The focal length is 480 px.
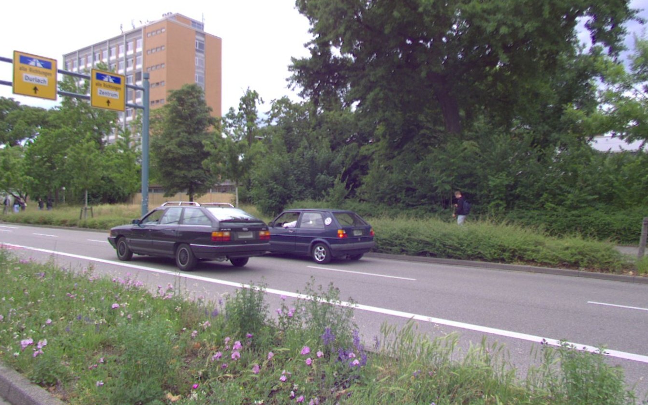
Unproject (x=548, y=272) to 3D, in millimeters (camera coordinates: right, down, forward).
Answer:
(5010, 1505, 11073)

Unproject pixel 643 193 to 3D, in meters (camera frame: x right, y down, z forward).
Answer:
(10.42, -0.28, 16.15)

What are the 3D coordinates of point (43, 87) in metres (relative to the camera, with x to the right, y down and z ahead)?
(-11.85, -4.73, 19.79)

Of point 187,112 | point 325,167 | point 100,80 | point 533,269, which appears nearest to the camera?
point 533,269

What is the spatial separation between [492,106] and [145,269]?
63.0 feet

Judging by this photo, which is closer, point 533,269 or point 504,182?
point 533,269

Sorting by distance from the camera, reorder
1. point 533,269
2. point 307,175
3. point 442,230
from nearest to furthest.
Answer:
point 533,269
point 442,230
point 307,175

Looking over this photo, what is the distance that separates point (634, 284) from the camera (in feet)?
32.1

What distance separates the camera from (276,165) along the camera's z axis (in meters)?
29.7

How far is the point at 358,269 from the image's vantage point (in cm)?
1134

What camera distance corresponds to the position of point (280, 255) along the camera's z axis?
31.8 ft

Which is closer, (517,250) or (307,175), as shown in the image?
(517,250)

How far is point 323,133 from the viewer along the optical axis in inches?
1456

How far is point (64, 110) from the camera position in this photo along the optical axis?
155ft

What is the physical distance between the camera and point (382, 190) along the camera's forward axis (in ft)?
72.2

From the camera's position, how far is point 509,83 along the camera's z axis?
24.4 m

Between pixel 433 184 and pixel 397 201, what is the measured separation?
3164mm

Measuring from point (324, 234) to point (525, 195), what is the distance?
9.69 metres

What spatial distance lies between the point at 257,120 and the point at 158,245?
3501cm

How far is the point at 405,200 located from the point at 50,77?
16120 mm

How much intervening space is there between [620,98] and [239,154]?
41.8 ft

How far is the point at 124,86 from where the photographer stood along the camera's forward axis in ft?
74.2

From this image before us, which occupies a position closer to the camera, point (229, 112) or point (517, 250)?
point (517, 250)
